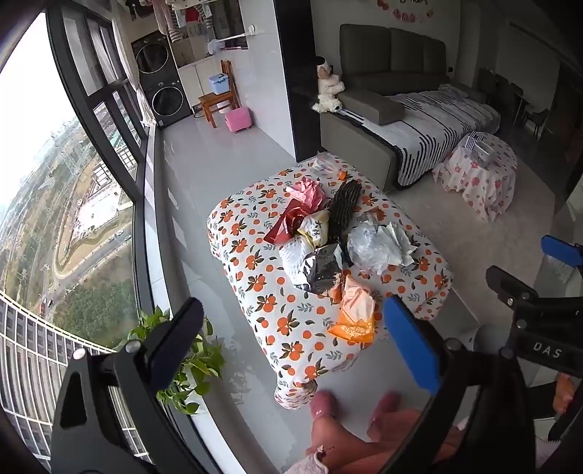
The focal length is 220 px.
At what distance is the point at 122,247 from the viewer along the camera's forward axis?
1.25 meters

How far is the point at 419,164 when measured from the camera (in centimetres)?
136.5

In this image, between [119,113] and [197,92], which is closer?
[119,113]

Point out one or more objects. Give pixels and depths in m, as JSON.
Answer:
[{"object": "low table", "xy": [255, 292], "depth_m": 0.580}, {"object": "orange wrapper", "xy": [355, 317], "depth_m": 0.454}]

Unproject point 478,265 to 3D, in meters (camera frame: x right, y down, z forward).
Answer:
(1.262, 0.195, 1.128)

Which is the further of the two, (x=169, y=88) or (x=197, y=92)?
(x=197, y=92)

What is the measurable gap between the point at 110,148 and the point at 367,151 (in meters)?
1.88

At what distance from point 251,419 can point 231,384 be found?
0.22 metres

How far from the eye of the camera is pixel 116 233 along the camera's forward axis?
49.71 inches

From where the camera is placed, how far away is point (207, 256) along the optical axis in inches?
57.67

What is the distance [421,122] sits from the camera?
1368 millimetres

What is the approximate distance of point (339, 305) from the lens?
1.706 ft

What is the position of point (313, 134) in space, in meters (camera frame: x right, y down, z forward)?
(0.175, -0.860, 1.749)

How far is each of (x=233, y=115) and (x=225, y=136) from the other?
29.0cm

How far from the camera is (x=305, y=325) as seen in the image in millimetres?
507

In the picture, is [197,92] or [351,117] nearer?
[351,117]

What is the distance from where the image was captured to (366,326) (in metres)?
0.43

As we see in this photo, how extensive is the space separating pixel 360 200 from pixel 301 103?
1.18m
